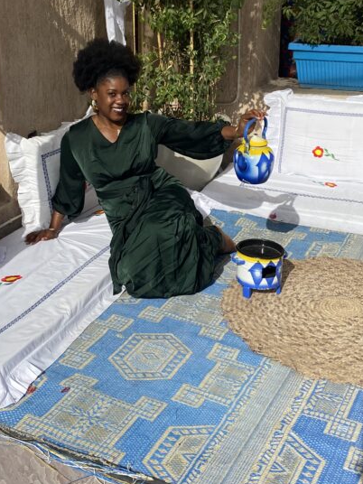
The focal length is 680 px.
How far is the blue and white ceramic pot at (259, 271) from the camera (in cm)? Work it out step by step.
Edges: (248, 238), (248, 297)
Actual size ≈ 29.5 cm
Size in the image = 297 − 238 = 59 px
Distance = focal length × actual size ÷ size in the image = 680 × 29.5 ÷ 59 = 340.0 cm
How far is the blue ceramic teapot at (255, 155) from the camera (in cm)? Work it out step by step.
Edges: (249, 120), (259, 185)
Actual size ≈ 32.5 cm
Size in the image = √((259 − 249)² + (185 − 120)²) = 66 px
Distance = focal length × actual size ÷ size in the image = 680 × 32.5 ÷ 66 = 334.8 cm
